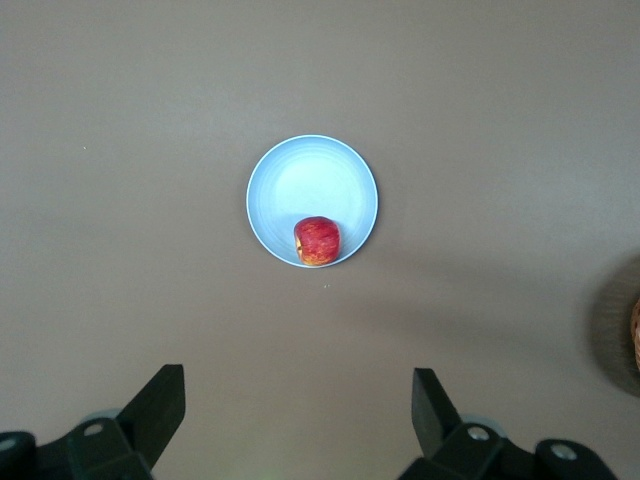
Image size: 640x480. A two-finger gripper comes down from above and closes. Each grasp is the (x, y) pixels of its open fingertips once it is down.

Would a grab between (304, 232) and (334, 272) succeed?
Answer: No

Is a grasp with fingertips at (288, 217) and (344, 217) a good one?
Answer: No

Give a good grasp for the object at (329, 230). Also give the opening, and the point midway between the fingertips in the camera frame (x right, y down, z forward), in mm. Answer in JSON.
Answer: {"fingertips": [[289, 242], [346, 240]], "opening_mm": 85, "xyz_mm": [-8, -4, 575]}

